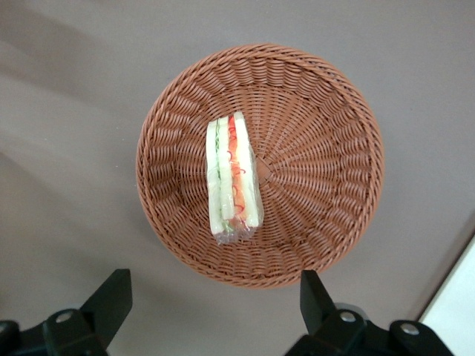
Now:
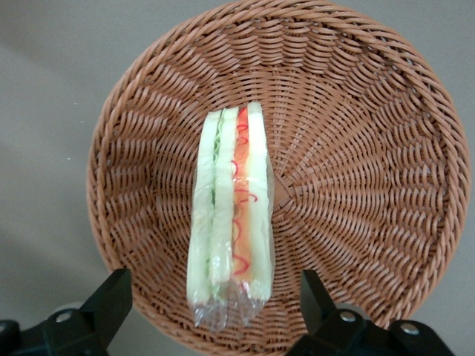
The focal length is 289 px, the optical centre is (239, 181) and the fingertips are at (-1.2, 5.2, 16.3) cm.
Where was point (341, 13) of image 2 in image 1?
[284, 50]
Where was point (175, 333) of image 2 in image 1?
[205, 272]
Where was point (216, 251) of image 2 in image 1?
[224, 202]
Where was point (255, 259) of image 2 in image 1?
[247, 204]
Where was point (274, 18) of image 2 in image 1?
[242, 58]
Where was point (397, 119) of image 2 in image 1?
[334, 109]
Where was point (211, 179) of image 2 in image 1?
[216, 164]
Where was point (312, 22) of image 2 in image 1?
[267, 58]
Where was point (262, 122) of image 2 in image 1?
[244, 124]
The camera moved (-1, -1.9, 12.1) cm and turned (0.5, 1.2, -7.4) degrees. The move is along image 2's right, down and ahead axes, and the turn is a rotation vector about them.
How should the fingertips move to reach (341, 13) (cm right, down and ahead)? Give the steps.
In image 1: (284, 50)
Lens distortion: small
Corrected for the turn = (284, 50) rotated by (-0.5, -1.2, 7.4) degrees = (294, 60)
Shift in x = 294 - 341 = -47 px
Pixels from centre = 294 - 239 = 55 px
Depth = (focal length * move right - pixels from centre * move ahead) / shift = (289 * (-1) - 55 * 12.1) / (-47) = (-289 - 665.5) / (-47) = -954.5 / (-47) = 20.3 cm
Right of the camera ≈ 7.3 cm
Down from the camera ≈ -11.9 cm
From the fingertips = (right, down, depth) - fingertips = (7.3, -11.9, 20.3) - (-1.2, 5.2, 16.3) = (8.5, -17.1, 4.0) cm
Between the fingers? no
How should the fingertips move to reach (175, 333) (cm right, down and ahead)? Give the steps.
In image 1: (205, 272)
Lens distortion: small
Corrected for the turn = (205, 272) rotated by (-0.5, -1.2, 7.4) degrees = (187, 269)
Shift in y = 269 - 333 = -64 px
Pixels from centre = 269 - 181 = 88 px
Depth = (focal length * move down - pixels from centre * move ahead) / shift = (289 * (-1.9) - 88 * 12.1) / (-64) = (-549.1 - 1064.8) / (-64) = -1613.9 / (-64) = 25.2 cm
Right of the camera = (x - centre x) * depth / focal length = (175 - 239) * 25.2 / 289 = -5.6 cm
Down from the camera = (y - centre y) * depth / focal length = (333 - 181) * 25.2 / 289 = 13.3 cm
From the fingertips = (right, down, depth) - fingertips = (-5.6, 13.3, 25.2) - (-1.2, 5.2, 16.3) = (-4.4, 8.1, 8.9) cm
Between the fingers? no
